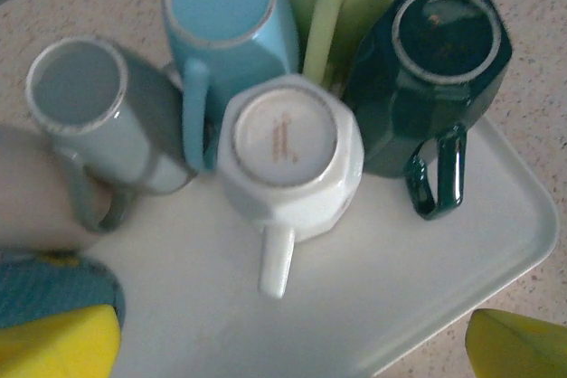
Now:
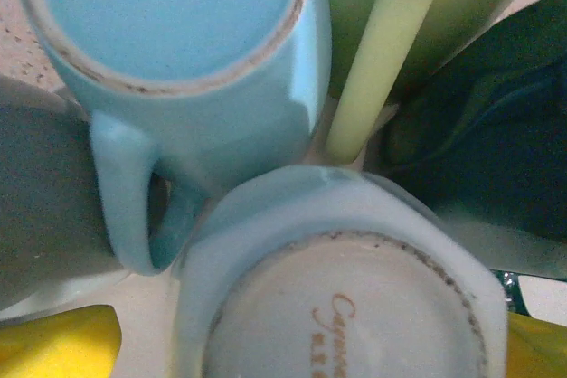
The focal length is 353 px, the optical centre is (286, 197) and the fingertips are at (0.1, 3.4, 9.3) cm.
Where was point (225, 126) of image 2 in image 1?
[242, 64]
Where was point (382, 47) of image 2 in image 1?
[318, 30]
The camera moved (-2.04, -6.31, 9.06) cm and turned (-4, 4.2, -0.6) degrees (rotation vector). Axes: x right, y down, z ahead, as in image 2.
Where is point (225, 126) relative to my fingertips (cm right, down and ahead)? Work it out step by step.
Match in image 1: (242, 64)
Lens distortion: small
With the camera's turn undone = (242, 64) rotated by (4, -4.2, 0.6) degrees = (215, 33)
Parallax in y = 33 − 126 = -93 px
Pixels from centre = 33 − 197 = -164 px
Depth = (focal length × move down − pixels from centre × move ahead) / parallax = (353 × (-6.31) − (-164) × 9.06) / (-93) = (-2227.43 − (-1485.84)) / (-93) = -741.59 / (-93) = 8.0 cm
Right of the camera = (x − centre x) × depth / focal length = (225 − 286) × 8.0 / 353 = -1.4 cm
Down from the camera = (y − centre y) × depth / focal length = (126 − 197) × 8.0 / 353 = -1.6 cm
Offset = (right, down, depth) − fingertips = (-1.4, -1.6, 8.0) − (0.1, 3.4, 9.3) = (-1.5, -5.0, -1.3) cm
Between the fingers? no
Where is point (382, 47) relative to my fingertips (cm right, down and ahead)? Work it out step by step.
Match in image 1: (318, 30)
Lens distortion: small
With the camera's turn undone = (318, 30) rotated by (4, -4.2, 0.6) degrees = (295, 0)
Parallax in x = 295 − 382 = -87 px
Pixels from centre = 295 − 286 = 9 px
Depth = (focal length × move right − pixels from centre × move ahead) / parallax = (353 × (-2.04) − 9 × 9.06) / (-87) = (-720.12 − 81.54) / (-87) = -801.66 / (-87) = 9.2 cm
Right of the camera = (x − centre x) × depth / focal length = (382 − 286) × 9.2 / 353 = 2.5 cm
Down from the camera = (y − centre y) × depth / focal length = (47 − 197) × 9.2 / 353 = -3.9 cm
Offset = (right, down, depth) − fingertips = (2.5, -3.9, 9.2) − (0.1, 3.4, 9.3) = (2.4, -7.3, -0.1) cm
Between the fingers? no
